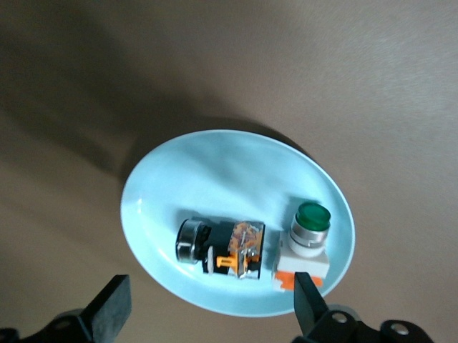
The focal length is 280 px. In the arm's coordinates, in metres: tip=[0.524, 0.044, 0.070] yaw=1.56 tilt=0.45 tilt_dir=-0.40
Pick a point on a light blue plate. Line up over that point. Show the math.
Light blue plate: pixel (215, 174)
Spot straight below the gripper: (233, 210)
Offset right in the picture ≈ -0.013 m
Offset up in the picture ≈ 0.033 m
Picture right, in the arm's axes = (cos(yaw), sin(yaw)) = (cos(1.56), sin(1.56)) = (0.011, 1.000)
Picture up, in the arm's axes = (-sin(yaw), cos(yaw)) = (-1.000, 0.011)
Move = offset right · picture right + offset up · picture up = -0.013 · (0.011, 1.000) + 0.033 · (-1.000, 0.011) = (-0.033, -0.013) m
Target = tip + move = (0.524, 0.044) + (-0.033, -0.013) = (0.491, 0.031) m
Distance to move = √((-0.033)² + (-0.013)²) = 0.035 m
Lined up already (within 0.02 m)? 0.035 ≥ 0.02, so no
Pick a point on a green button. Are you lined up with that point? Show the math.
Green button: pixel (312, 216)
Spot straight below the gripper: (233, 210)
Offset right in the picture ≈ 0.059 m
Offset up in the picture ≈ 0.013 m, ignoring height (the point only appears below the landing spot because of the viewpoint)
Picture right, in the arm's axes = (cos(yaw), sin(yaw)) = (cos(1.56), sin(1.56)) = (0.011, 1.000)
Picture up, in the arm's axes = (-sin(yaw), cos(yaw)) = (-1.000, 0.011)
Move = offset right · picture right + offset up · picture up = 0.059 · (0.011, 1.000) + 0.013 · (-1.000, 0.011) = (-0.012, 0.059) m
Target = tip + move = (0.524, 0.044) + (-0.012, 0.059) = (0.512, 0.103) m
Distance to move = √((-0.012)² + 0.059²) = 0.060 m
Lined up (within 0.02 m)? 0.060 ≥ 0.02, so no
